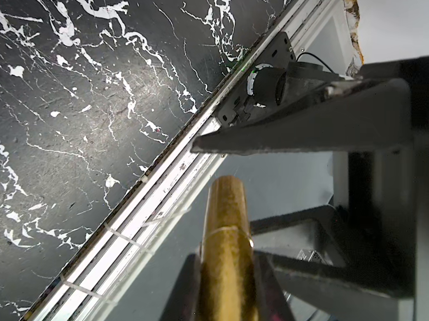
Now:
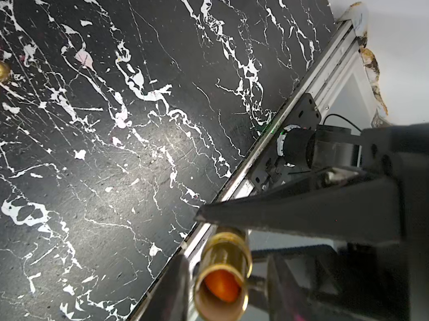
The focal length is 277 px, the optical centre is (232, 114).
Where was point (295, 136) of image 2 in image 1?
[266, 74]
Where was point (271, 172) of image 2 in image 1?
[239, 111]
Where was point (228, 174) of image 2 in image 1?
[193, 109]
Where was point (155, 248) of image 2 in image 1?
[112, 179]
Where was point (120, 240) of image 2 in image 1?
[70, 169]
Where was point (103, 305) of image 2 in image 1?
[55, 234]
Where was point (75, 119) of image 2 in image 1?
[7, 29]
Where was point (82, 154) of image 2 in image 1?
[19, 71]
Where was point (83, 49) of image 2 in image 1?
out of view
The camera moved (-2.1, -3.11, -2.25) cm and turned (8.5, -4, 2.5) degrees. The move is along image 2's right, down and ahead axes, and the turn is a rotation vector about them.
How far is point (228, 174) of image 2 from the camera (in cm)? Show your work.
Same point in image 1: (193, 109)
Lens distortion: small, but non-square pixels can throw off triangulation
Depth by eye ≈ 42.9 cm
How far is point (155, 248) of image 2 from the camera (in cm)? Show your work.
Same point in image 1: (112, 179)
Lens distortion: small, but non-square pixels can throw off triangulation
Depth by eye ≈ 36.4 cm
